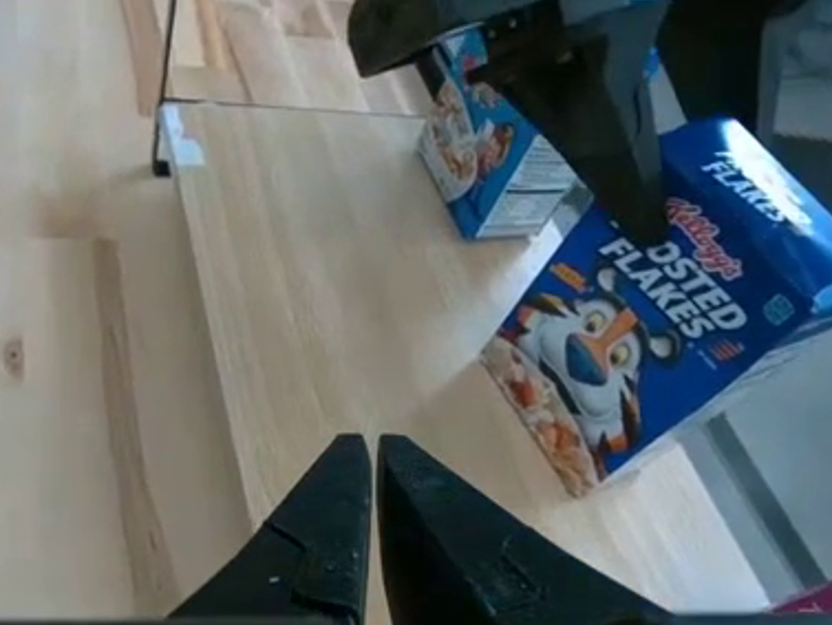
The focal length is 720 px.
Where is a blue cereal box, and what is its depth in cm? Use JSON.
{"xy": [643, 332], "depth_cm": 23.4}
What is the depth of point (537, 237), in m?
0.37
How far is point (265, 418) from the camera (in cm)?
26.4
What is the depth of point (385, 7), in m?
0.18
